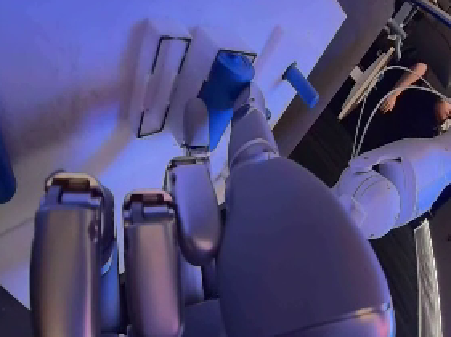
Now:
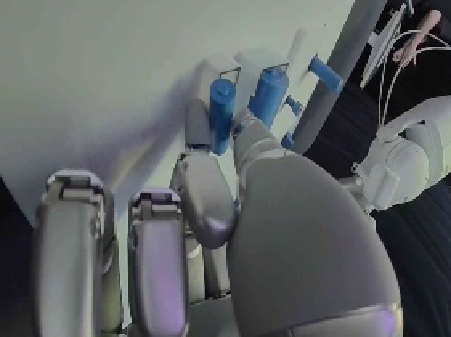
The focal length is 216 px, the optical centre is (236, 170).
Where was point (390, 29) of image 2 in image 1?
[375, 69]
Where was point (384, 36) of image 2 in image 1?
[368, 74]
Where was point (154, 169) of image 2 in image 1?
[79, 142]
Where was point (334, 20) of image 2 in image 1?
[319, 32]
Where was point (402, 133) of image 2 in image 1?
[375, 167]
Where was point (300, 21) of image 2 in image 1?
[280, 17]
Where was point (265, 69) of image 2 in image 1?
[224, 51]
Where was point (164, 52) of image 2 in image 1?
out of view
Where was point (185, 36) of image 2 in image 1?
out of view
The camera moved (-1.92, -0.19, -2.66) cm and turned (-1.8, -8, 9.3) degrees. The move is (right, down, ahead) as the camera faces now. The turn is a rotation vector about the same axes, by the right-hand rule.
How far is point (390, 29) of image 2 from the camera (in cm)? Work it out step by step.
Match in image 1: (375, 69)
Lens distortion: too large to triangulate
Depth by eye ≈ 114.7 cm
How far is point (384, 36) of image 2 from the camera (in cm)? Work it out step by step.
Match in image 1: (368, 74)
Lens distortion: too large to triangulate
Depth by eye ≈ 120.2 cm
